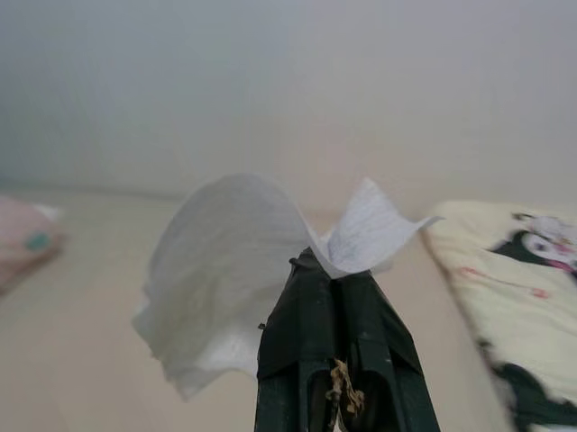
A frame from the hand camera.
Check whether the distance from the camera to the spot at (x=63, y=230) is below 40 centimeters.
No.

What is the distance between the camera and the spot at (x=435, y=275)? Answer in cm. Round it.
Approx. 74 centimeters.

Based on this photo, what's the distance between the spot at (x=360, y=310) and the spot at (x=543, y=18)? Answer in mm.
Approx. 1009 millimeters.

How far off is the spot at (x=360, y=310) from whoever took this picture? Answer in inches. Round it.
Approx. 3 inches.

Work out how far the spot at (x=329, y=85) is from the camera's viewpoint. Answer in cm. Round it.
Approx. 83 centimeters.

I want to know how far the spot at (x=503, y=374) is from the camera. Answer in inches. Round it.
Approx. 20 inches.

